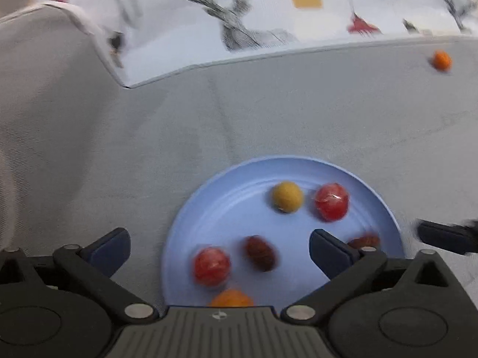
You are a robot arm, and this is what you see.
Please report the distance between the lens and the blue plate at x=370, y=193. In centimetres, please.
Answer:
22.3 centimetres
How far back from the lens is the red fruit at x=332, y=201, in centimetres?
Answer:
22.4 centimetres
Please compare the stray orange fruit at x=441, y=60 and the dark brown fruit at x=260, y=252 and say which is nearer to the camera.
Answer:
The dark brown fruit
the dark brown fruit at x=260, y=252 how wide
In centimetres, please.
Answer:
2.3 centimetres
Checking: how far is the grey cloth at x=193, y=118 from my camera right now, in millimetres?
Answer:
336 millimetres
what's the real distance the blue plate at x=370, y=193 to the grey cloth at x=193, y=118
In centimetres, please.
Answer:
22.1 centimetres
